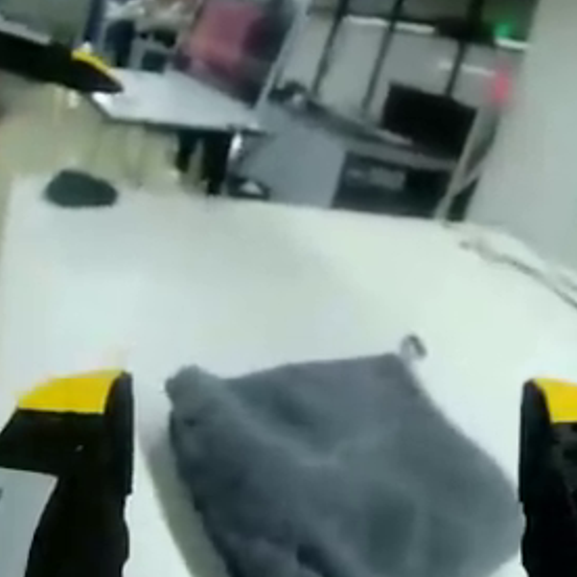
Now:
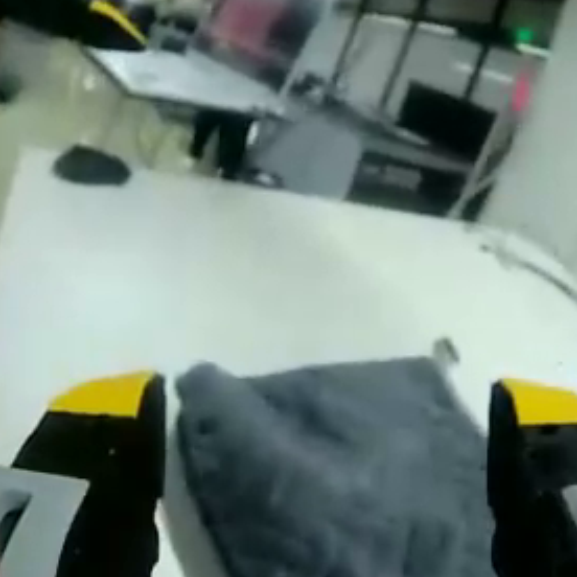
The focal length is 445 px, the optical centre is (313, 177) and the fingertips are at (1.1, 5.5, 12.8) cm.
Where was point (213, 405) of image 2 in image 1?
[198, 402]
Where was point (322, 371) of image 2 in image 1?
[300, 368]
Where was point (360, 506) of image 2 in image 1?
[331, 486]
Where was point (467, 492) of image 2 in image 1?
[431, 471]
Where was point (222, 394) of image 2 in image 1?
[207, 392]
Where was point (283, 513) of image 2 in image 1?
[262, 494]
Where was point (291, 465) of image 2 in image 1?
[269, 452]
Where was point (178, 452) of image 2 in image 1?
[170, 445]
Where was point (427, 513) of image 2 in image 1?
[393, 489]
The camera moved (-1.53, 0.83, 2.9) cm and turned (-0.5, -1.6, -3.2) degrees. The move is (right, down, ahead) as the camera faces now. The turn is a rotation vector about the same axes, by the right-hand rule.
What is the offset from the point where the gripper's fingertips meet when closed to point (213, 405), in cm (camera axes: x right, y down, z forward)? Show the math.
Match in image 1: (198, 402)
Lens distortion: too large to triangulate
Depth by eye ≈ 18.8 cm
Right of the camera ≈ -4.8 cm
Down from the camera ≈ 10.9 cm
Offset = (right, down, depth) - fingertips = (-4.8, 10.9, 18.8) - (1.1, 5.5, 12.8) = (-5.9, 5.4, 6.0) cm
Would the fingertips close on that exact spot? no
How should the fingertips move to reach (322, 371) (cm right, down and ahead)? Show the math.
Match in image 1: (300, 368)
Lens distortion: too large to triangulate
Depth by eye ≈ 24.0 cm
Right of the camera ≈ 0.5 cm
Down from the camera ≈ 11.2 cm
Offset = (right, down, depth) - fingertips = (0.5, 11.2, 24.0) - (1.1, 5.5, 12.8) = (-0.6, 5.7, 11.2) cm
Would the fingertips close on that exact spot? no
